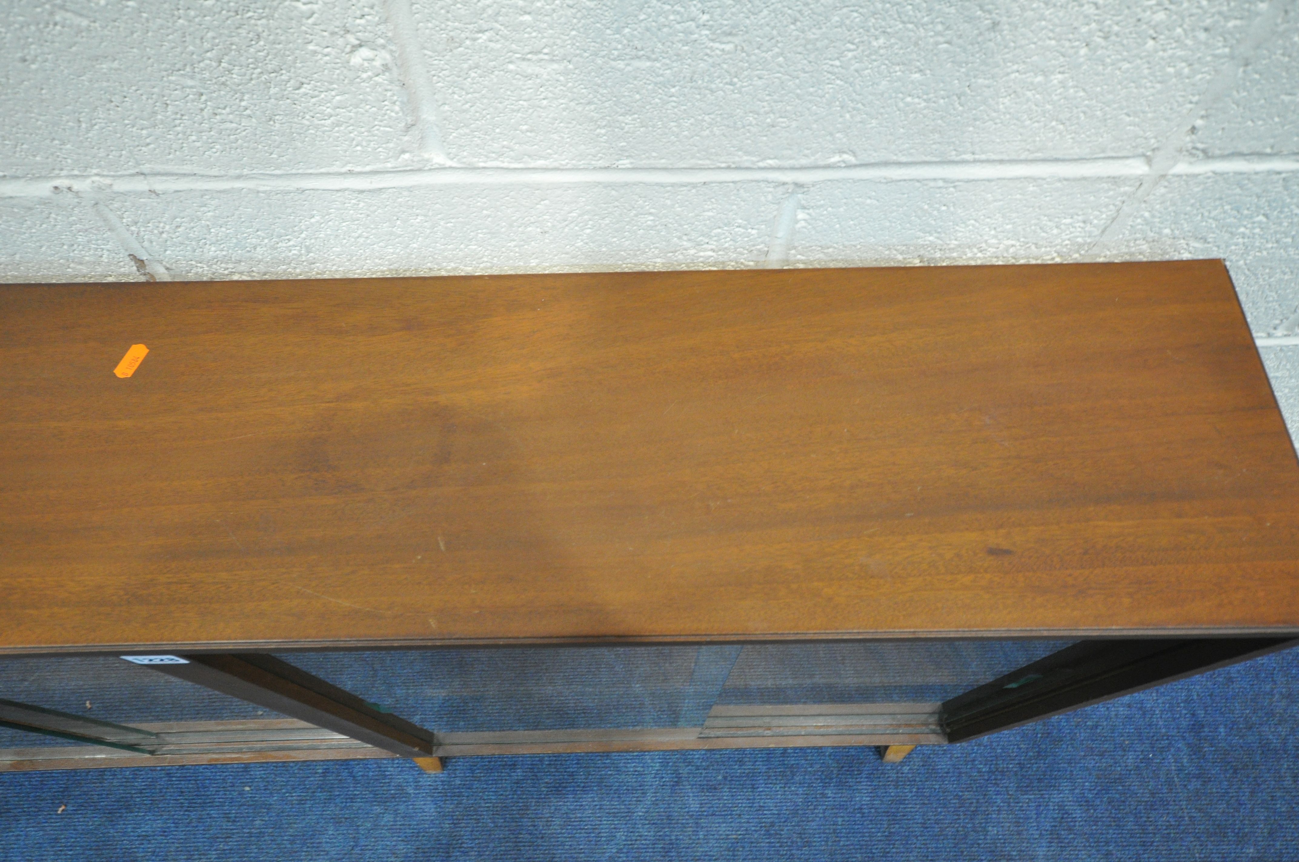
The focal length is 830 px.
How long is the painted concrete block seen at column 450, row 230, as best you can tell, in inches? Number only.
17.1
